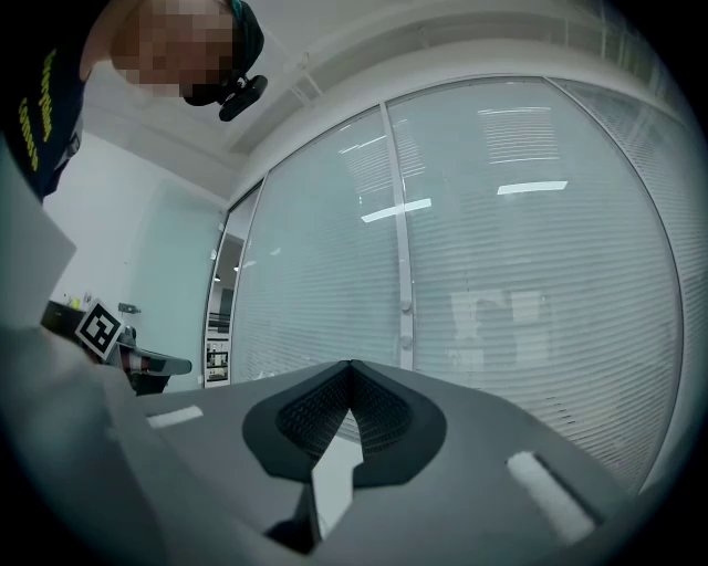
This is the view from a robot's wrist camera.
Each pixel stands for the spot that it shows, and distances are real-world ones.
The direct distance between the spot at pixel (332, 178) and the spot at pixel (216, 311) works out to 1.920m.
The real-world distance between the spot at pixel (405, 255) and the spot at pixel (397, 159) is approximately 0.426m.
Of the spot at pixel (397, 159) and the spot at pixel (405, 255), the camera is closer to the spot at pixel (405, 255).
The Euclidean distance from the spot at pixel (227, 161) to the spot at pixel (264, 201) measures 1.730m.
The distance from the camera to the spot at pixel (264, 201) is 1.116m.
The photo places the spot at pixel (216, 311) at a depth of 1.609m.
